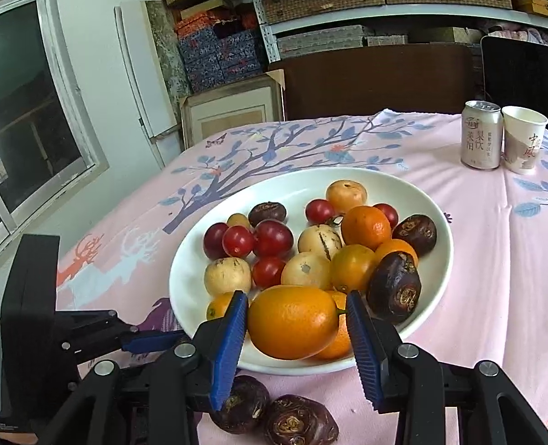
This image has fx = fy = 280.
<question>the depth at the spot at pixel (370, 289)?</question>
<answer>0.165m.</answer>
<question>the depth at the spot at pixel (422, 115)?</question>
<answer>0.506m.</answer>
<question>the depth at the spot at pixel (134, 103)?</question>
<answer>1.273m.</answer>
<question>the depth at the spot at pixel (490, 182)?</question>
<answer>0.284m.</answer>
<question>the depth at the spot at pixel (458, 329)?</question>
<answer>0.160m.</answer>
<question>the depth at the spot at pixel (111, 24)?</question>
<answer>1.013m.</answer>
